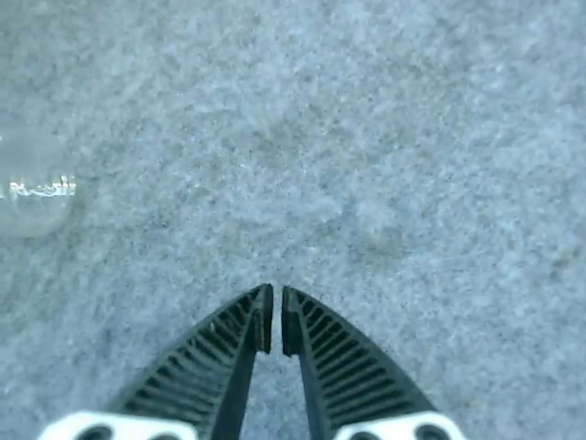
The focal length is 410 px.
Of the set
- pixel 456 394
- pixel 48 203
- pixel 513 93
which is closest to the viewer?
pixel 456 394

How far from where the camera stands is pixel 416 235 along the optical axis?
0.14m

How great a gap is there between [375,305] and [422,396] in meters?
0.06

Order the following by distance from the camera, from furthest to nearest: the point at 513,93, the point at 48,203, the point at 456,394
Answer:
1. the point at 48,203
2. the point at 513,93
3. the point at 456,394

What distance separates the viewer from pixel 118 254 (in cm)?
16.2

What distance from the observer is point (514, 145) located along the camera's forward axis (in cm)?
14.5

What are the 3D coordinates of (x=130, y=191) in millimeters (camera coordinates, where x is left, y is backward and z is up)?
(71, -169, 12)

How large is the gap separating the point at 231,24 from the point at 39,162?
0.10 m

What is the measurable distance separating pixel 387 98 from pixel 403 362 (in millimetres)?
96

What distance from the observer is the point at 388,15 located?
0.17m

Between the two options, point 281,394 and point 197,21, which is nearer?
point 281,394

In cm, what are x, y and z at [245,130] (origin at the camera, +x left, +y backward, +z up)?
(2.3, -16.5, 3.6)

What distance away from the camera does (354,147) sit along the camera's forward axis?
0.15 meters

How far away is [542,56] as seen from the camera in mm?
151

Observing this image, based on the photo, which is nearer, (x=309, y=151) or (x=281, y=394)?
(x=281, y=394)

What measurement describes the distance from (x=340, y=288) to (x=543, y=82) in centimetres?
10.4

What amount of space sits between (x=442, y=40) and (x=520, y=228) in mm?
78

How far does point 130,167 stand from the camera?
0.564ft

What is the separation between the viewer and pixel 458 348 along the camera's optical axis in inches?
5.17

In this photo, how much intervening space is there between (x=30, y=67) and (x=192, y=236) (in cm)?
12.7

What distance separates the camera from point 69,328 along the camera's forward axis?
0.519 ft

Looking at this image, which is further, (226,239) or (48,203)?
(48,203)

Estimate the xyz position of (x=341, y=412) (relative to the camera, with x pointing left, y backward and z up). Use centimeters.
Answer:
(-0.7, -8.1, -3.7)
